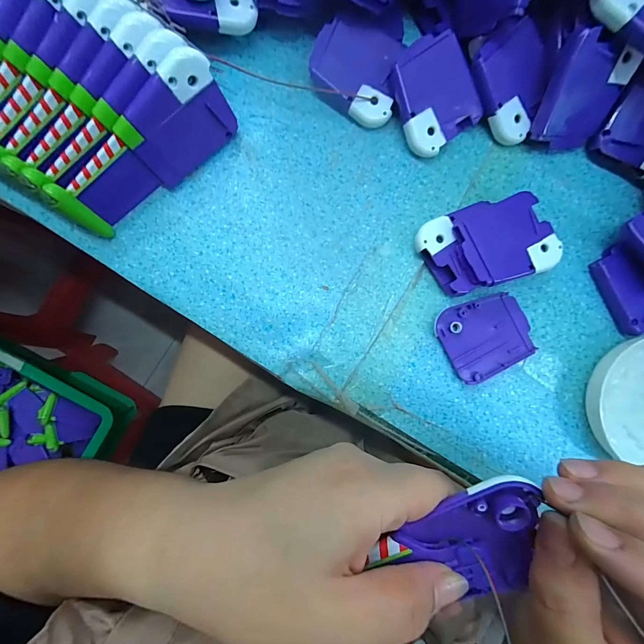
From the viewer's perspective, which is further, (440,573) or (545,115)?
(545,115)

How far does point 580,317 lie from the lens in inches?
9.03

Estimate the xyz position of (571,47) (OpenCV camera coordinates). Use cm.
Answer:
(14.4, -15.8, 19.0)

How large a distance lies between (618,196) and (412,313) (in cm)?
16.9

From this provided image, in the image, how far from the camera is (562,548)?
0.376 ft

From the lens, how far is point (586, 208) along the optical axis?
0.232 meters

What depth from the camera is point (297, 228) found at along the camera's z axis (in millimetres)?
227

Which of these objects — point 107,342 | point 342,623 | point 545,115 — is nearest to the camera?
point 342,623

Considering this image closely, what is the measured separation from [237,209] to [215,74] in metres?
0.093

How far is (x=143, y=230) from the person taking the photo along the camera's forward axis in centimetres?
22.3

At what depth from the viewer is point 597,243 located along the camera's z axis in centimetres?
23.2

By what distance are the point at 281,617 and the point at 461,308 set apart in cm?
18.9

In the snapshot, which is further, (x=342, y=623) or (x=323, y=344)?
(x=323, y=344)

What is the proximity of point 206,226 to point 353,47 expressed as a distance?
150mm

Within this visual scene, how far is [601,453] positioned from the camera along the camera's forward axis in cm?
22.3

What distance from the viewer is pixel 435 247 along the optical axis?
0.702 feet

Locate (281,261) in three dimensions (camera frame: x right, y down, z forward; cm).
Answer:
(-2.7, -4.2, 22.6)

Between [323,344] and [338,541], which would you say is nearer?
[338,541]

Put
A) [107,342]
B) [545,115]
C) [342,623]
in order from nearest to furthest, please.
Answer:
[342,623] < [545,115] < [107,342]

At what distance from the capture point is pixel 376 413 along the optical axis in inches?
8.86

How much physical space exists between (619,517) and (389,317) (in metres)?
0.144

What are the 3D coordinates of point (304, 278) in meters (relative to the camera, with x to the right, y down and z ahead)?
(-0.012, -0.030, 0.226)

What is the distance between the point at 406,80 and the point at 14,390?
59.5cm
